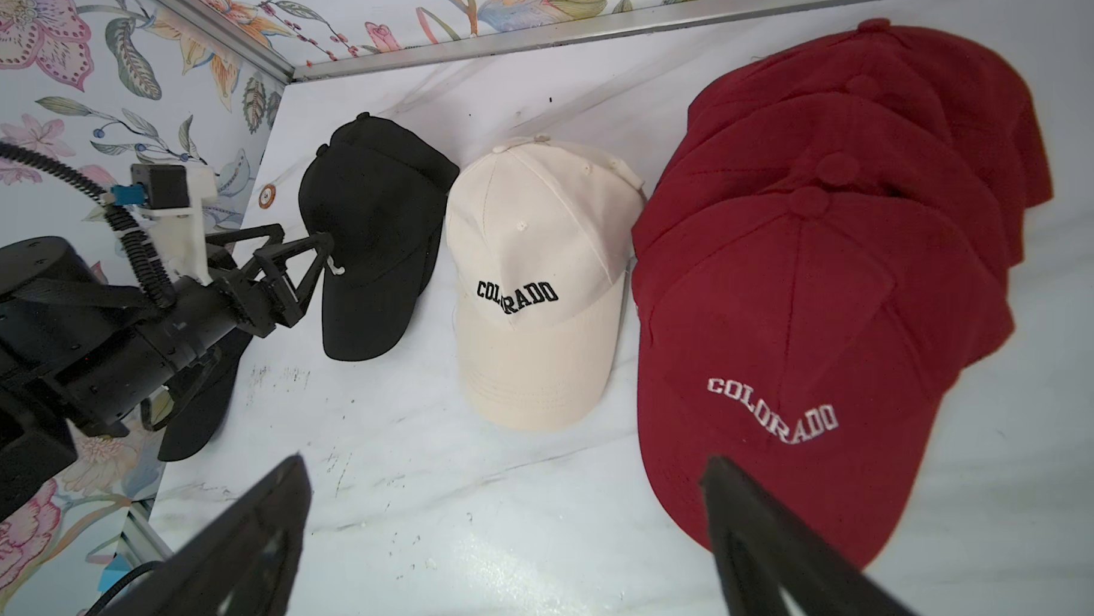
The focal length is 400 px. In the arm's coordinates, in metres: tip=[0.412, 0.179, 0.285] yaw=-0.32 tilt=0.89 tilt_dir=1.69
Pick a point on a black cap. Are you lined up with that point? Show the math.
Black cap: at (379, 179)
Where the gripper would land, going straight down: (657, 425)
Offset right in the picture ≈ -0.266 m
Offset up in the picture ≈ 0.233 m
Picture right, in the arm's axes = (cos(yaw), sin(yaw)) = (cos(-0.32), sin(-0.32)) = (0.949, -0.315)
Picture up, in the arm's axes = (-sin(yaw), cos(yaw)) = (0.315, 0.949)
Move = offset right * picture right + offset up * picture up = -0.266 * (0.949, -0.315) + 0.233 * (0.315, 0.949) = (-0.179, 0.305) m
Goal = tip + move = (0.412, 0.179) + (-0.179, 0.305) = (0.233, 0.484) m
Distance to move = sqrt((-0.179)^2 + 0.305^2) = 0.354 m
Lined up (within 0.02 m)? 0.354 >= 0.02, so no
